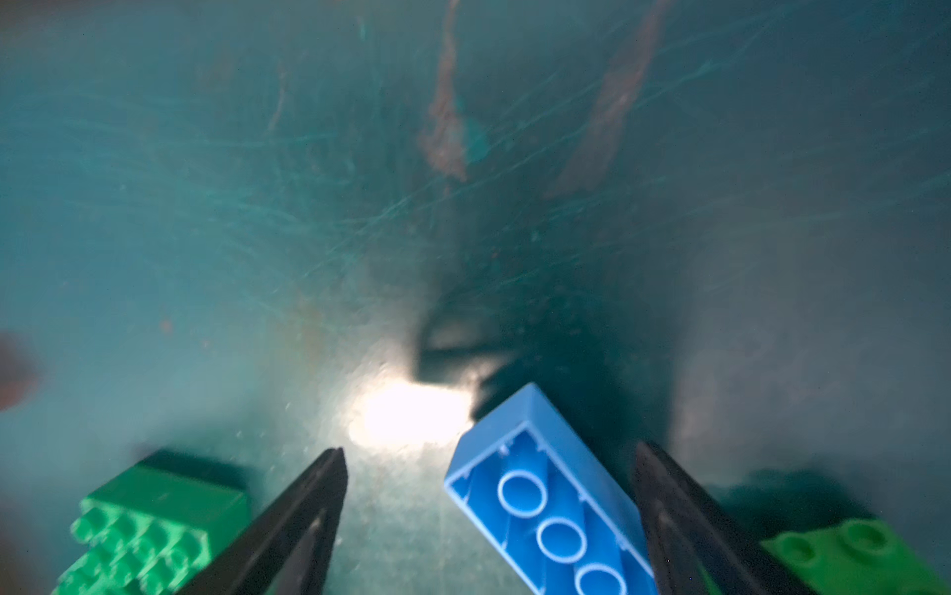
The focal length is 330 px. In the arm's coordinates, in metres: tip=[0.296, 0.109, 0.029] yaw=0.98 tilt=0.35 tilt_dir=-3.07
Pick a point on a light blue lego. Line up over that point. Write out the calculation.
Light blue lego: at (530, 484)
Going straight down, the gripper lands at: (472, 466)
Offset right in the image ≈ 0.016 m
Offset up in the image ≈ -0.002 m
Image right, in the arm's axes = (cos(yaw), sin(yaw)) = (cos(0.98), sin(0.98)) = (0.557, 0.830)
Image up, in the arm's axes = (-sin(yaw), cos(yaw)) = (-0.830, 0.557)
Move = offset right · image right + offset up · image up = 0.016 · (0.557, 0.830) + (-0.002) · (-0.830, 0.557) = (0.011, 0.012) m
Target = tip + move = (0.296, 0.109) + (0.011, 0.012) = (0.307, 0.121) m
Length of the move = √(0.011² + 0.012²) = 0.016 m
Lined up before the move (within 0.02 m)? 0.016 < 0.02, so yes
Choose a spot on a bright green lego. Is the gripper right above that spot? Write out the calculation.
Bright green lego: at (160, 521)
Going straight down, the gripper lands at: (472, 466)
Offset right in the image ≈ -0.124 m
Offset up in the image ≈ -0.043 m
Image right, in the arm's axes = (cos(yaw), sin(yaw)) = (cos(0.98), sin(0.98)) = (0.557, 0.830)
Image up, in the arm's axes = (-sin(yaw), cos(yaw)) = (-0.830, 0.557)
Move = offset right · image right + offset up · image up = -0.124 · (0.557, 0.830) + (-0.043) · (-0.830, 0.557) = (-0.033, -0.127) m
Target = tip + move = (0.296, 0.109) + (-0.033, -0.127) = (0.263, -0.018) m
Length of the move = √((-0.033)² + (-0.127)²) = 0.131 m
Lined up (within 0.02 m)? 0.131 ≥ 0.02, so no
